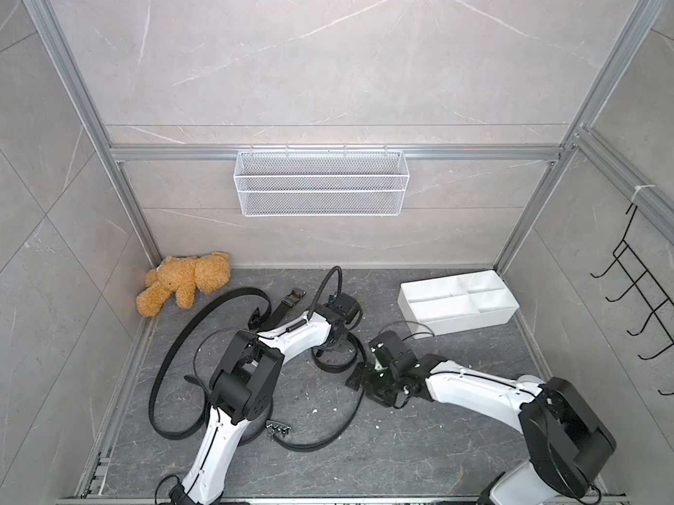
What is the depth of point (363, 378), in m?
0.799
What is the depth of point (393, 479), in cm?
81.0
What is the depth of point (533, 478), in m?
0.528
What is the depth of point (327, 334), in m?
0.738
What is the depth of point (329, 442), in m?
0.851
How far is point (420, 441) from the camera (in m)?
0.864
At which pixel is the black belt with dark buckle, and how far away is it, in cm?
(264, 320), 107.3 cm
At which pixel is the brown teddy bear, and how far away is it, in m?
(206, 273), 1.081 m
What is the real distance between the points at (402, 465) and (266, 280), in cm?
69.2
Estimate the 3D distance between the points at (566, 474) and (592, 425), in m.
0.078
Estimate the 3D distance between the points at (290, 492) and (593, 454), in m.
0.580
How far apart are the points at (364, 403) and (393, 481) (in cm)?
18.5
